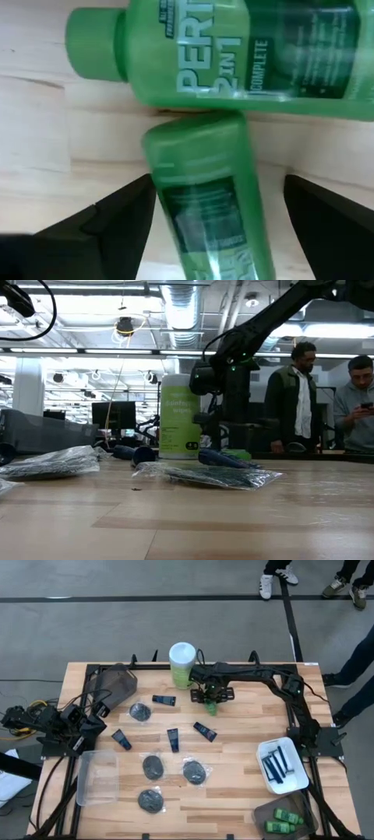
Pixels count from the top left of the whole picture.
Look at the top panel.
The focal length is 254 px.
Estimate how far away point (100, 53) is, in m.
0.073
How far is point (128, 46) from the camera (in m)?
0.070
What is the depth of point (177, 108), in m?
0.104
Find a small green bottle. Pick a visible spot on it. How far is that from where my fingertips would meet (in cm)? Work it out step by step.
Where the fingertips would meet: at (221, 183), depth ≈ 10.9 cm
Small green bottle: at (210, 204), depth ≈ 8.8 cm
Forward = object depth - fingertip depth = 8.8 - 10.9 = -2.1 cm
Right of the fingertips ≈ -0.6 cm
Down from the fingertips ≈ 0.4 cm
Distance = √(forward² + right² + down²) = √((-2.1)² + (-0.6)² + 0.4²) = 2.2 cm
